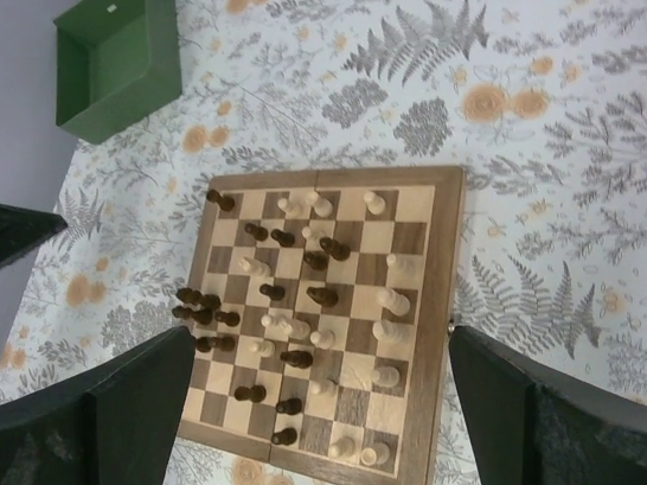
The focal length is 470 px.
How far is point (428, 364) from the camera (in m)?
0.384
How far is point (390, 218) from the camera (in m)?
0.427
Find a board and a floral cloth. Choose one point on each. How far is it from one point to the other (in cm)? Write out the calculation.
Board: at (417, 224), depth ≈ 41.4 cm
Floral cloth: at (559, 94), depth ≈ 40.9 cm
Offset across the image ≈ 17.2 cm
Depth offset = 41.4 - 40.9 = 0.5 cm
Straight-line distance = sqrt(offset across the image^2 + depth offset^2) = sqrt(17.2^2 + 0.5^2) = 17.2 cm
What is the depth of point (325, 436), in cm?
40.8
